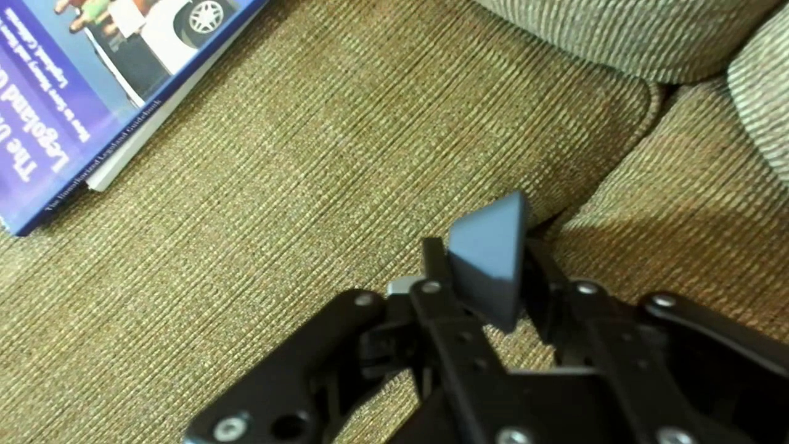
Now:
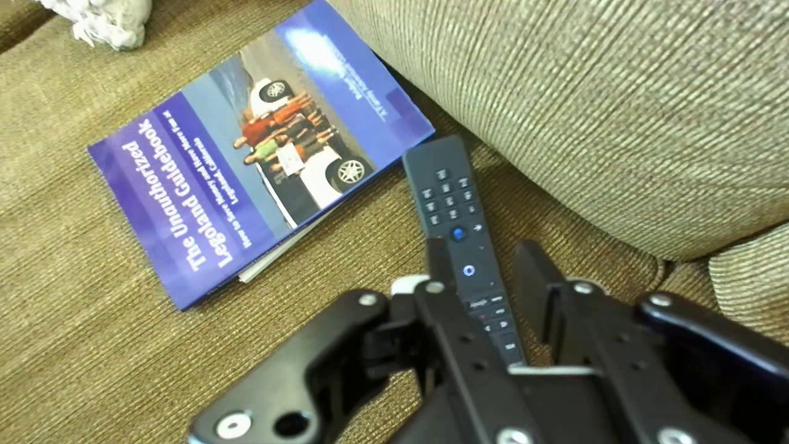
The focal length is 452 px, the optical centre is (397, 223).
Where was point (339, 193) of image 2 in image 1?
[193, 50]
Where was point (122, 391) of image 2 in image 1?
out of view
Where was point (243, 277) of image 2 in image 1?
[92, 183]
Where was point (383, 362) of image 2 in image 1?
on the gripper
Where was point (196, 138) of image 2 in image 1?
[8, 9]
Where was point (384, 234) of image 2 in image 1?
[266, 99]
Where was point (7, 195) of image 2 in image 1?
out of view
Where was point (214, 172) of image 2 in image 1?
[35, 50]
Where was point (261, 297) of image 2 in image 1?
[120, 206]
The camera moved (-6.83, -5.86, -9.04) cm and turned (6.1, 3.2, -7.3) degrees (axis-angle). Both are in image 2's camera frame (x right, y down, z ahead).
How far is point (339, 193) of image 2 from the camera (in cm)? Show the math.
Same point in image 1: (193, 50)
Lens distortion: small
With the camera's turn undone = (193, 50) rotated by (-6.1, -3.2, 7.3) degrees = (191, 74)
Parallax in x = 191 - 339 = -148 px
Pixels from centre = 191 - 397 = -206 px
Depth = (focal length · move right - pixels from centre · move ahead) / parallax = (452 · (-6.83) - (-206) · (-9.04)) / (-148) = (-3087.16 - 1862.24) / (-148) = -4949.4 / (-148) = 33.4 cm
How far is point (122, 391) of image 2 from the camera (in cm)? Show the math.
Same point in image 1: out of view, so can't triangulate
Depth ≈ 32.6 cm
